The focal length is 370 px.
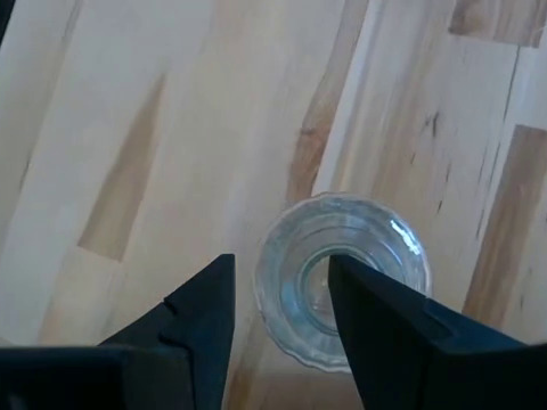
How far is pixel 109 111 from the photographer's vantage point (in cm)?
17.9

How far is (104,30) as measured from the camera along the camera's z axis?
0.180 meters

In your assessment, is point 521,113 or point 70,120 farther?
point 70,120

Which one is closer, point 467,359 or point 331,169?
point 467,359

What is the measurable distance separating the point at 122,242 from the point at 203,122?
0.232 feet

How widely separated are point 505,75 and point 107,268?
19.8 cm

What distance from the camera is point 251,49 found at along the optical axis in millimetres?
170

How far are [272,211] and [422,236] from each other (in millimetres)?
65

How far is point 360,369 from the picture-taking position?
91mm

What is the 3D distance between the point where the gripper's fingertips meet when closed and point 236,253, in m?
0.065

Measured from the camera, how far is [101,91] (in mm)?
180

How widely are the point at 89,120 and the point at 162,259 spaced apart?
0.260 ft

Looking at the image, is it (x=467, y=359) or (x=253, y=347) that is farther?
(x=253, y=347)

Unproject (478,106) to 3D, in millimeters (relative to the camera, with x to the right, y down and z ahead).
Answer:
(85, -41, 157)

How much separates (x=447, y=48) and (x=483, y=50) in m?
0.014

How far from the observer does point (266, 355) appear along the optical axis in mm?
169

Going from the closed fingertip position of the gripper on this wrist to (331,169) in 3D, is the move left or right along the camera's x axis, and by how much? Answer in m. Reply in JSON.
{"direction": "right", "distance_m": 0.020}

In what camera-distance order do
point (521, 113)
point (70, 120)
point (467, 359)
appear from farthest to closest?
point (70, 120)
point (521, 113)
point (467, 359)

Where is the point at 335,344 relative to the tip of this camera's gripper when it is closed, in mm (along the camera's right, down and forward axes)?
(15, 27, 11)

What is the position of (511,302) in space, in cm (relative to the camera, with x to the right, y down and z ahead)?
(9.7, 4.0, 15.5)

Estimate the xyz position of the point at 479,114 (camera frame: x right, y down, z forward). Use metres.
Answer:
(0.085, -0.038, 0.157)

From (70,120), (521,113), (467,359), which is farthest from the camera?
(70,120)

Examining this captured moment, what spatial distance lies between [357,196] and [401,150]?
0.093 ft

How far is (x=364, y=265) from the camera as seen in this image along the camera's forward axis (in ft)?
0.313

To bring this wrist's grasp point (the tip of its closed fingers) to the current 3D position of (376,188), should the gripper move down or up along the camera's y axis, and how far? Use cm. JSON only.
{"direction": "up", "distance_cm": 2.6}

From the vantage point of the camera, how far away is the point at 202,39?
0.569 ft

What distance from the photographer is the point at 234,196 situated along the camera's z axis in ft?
0.560
